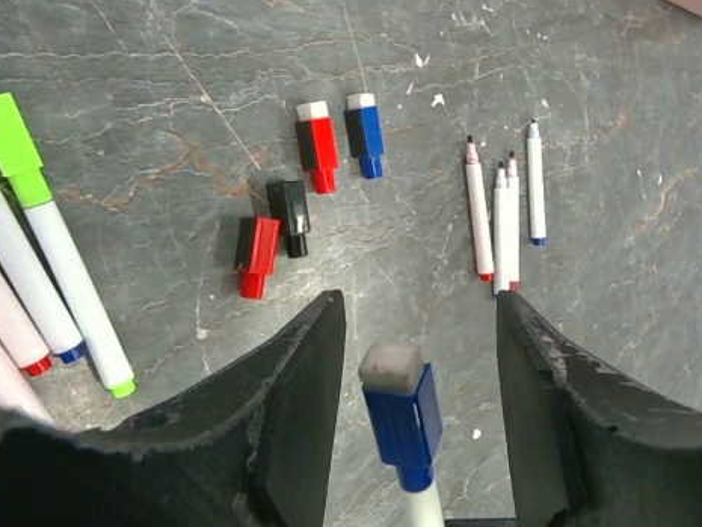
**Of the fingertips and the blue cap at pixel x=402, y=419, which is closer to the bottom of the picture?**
the blue cap at pixel x=402, y=419

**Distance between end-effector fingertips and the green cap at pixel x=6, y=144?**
13.5 cm

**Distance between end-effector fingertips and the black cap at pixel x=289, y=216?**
11.7 cm

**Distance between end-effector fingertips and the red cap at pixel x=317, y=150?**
12.9 cm

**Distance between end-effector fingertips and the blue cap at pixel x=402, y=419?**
3.3 cm

